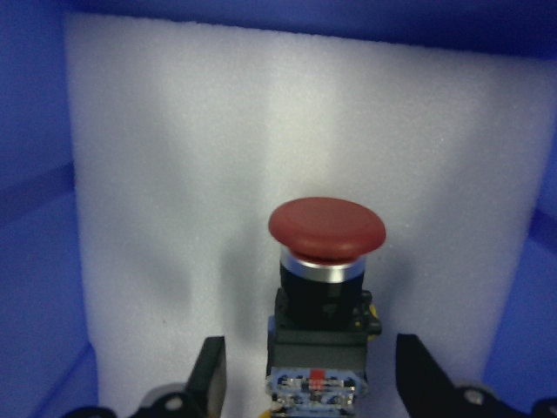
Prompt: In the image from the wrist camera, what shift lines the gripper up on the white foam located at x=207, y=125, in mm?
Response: 39 mm to the left, 89 mm up

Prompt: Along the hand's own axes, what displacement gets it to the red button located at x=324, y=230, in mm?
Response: 2 mm to the right, 54 mm up, 26 mm back

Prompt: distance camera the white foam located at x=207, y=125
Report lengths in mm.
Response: ~149 mm

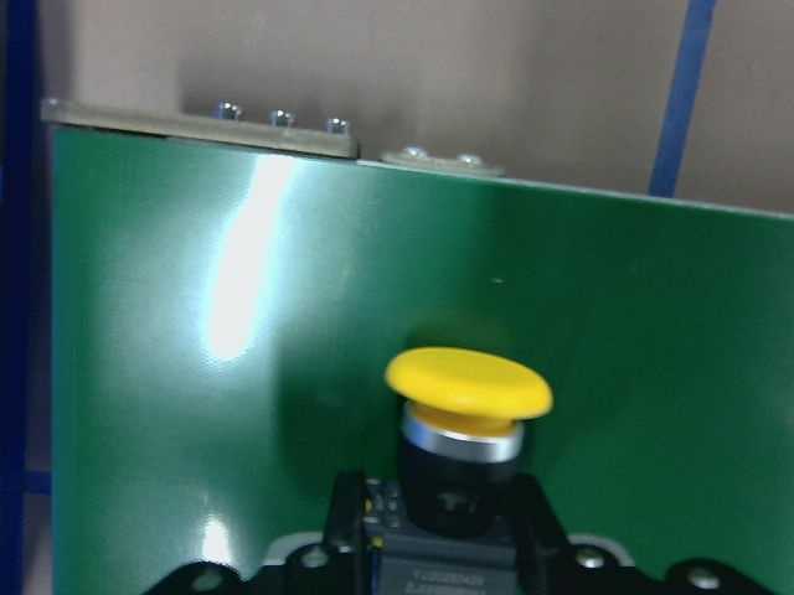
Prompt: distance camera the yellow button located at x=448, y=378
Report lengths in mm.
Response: ~136 mm

